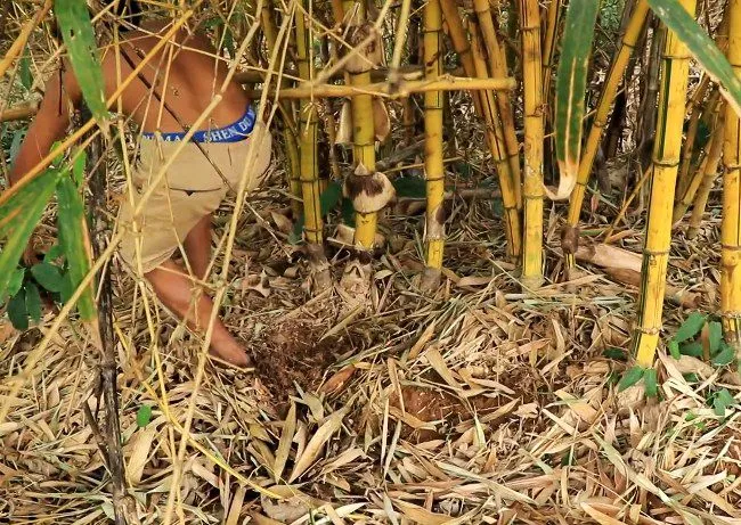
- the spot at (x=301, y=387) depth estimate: 3.37 m
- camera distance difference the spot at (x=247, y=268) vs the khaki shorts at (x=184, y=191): 0.56 m
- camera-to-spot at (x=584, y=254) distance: 3.45 m
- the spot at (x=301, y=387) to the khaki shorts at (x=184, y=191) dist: 0.62 m
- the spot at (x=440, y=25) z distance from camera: 3.13 m
